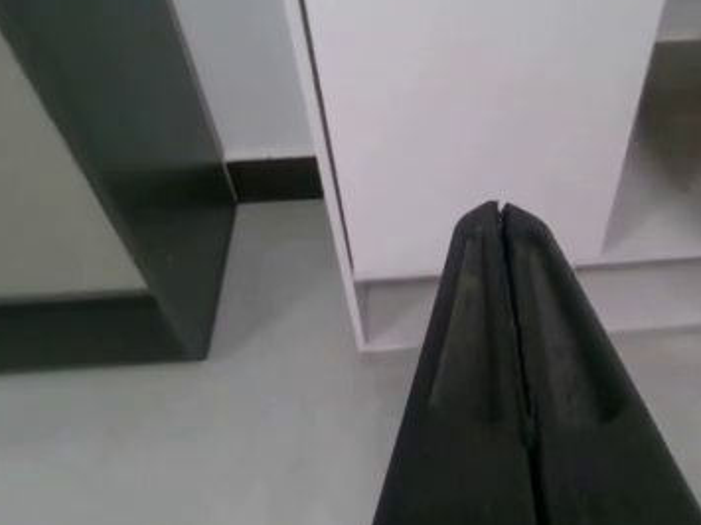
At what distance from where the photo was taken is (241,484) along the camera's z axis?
584 millimetres

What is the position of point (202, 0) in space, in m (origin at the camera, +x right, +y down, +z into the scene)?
(-0.138, -0.248, 0.635)

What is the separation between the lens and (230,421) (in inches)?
24.60

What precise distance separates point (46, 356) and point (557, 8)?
0.56m

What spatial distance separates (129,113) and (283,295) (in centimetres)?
25.5

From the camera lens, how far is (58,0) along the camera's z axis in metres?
0.45

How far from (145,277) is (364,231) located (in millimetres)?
188

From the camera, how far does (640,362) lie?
23.94 inches

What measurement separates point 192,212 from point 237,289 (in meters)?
0.10

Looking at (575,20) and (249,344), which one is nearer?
(575,20)

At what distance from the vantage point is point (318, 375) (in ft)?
2.12

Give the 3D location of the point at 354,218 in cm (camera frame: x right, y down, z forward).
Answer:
(0.5, -3.5, 51.2)

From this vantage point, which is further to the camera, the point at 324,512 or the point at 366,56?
the point at 324,512

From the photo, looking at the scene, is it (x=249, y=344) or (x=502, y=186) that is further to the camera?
(x=249, y=344)

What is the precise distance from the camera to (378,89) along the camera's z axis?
422 mm

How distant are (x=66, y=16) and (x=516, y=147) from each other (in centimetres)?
31.8

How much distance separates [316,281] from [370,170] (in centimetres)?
27.0

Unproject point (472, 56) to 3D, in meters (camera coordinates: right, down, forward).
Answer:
(0.078, -0.131, 0.400)

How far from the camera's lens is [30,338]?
0.68 metres

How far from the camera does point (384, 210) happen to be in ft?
1.66

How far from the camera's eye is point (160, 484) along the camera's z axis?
59.4cm
